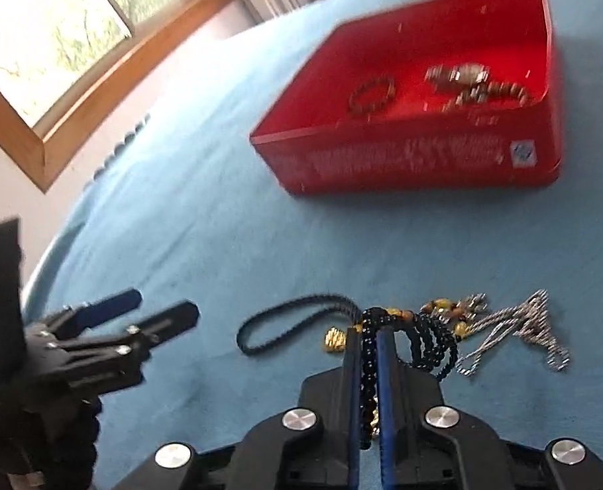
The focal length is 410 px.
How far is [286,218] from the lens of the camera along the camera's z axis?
0.372 metres

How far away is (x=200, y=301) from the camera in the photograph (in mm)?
368

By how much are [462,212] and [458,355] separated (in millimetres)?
106

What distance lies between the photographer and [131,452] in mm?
301

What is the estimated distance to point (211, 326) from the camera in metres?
0.340

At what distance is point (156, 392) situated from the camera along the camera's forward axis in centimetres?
32.7

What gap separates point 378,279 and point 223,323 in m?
0.139

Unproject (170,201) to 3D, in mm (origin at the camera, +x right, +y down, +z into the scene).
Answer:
(-179, -57, 533)

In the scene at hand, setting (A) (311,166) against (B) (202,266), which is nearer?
(A) (311,166)

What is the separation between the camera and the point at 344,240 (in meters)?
0.315

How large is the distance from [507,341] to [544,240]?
7.1 cm

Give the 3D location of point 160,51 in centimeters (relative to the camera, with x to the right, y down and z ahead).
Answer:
(-69.3, -88.4, 167.7)

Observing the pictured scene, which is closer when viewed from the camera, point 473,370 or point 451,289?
point 473,370

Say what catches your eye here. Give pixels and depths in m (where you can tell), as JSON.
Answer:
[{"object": "red box", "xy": [500, 168], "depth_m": 0.246}, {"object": "black bead necklace", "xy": [368, 367]}, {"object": "silver chain", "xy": [520, 330]}]

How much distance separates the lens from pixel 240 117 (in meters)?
0.584

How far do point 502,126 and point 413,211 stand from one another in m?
0.096

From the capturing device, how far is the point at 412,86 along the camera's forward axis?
15.67 inches

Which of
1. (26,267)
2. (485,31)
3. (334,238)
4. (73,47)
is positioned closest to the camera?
(334,238)
